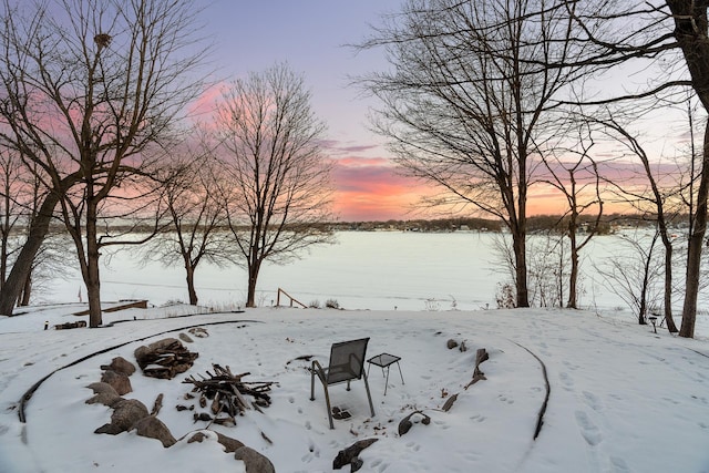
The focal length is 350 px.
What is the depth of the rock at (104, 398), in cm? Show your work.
Endpoints: (85, 402), (122, 399)
Real span ≈ 39.4 cm
Span in pixels = √((122 - 85)² + (402 - 399)²) = 37 px
Distance = focal length × real span / span in pixels = 350 × 39.4 / 37 = 372.7 cm
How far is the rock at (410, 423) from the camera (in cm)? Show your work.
Endpoints: (397, 431), (430, 417)
Real span ≈ 37.2 cm
Span in pixels = √((430 - 397)² + (431 - 417)²) = 36 px
Distance = focal length × real span / span in pixels = 350 × 37.2 / 36 = 361.7 cm
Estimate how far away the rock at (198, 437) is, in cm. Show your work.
Endpoints: (189, 443), (205, 433)
Real span ≈ 16.8 cm
Span in pixels = √((205 - 189)² + (443 - 433)²) = 19 px
Distance = focal length × real span / span in pixels = 350 × 16.8 / 19 = 309.5 cm
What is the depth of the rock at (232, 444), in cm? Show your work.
Endpoints: (216, 435), (245, 446)
Real span ≈ 29.8 cm
Span in pixels = √((245 - 216)² + (446 - 435)²) = 31 px
Distance = focal length × real span / span in pixels = 350 × 29.8 / 31 = 336.5 cm
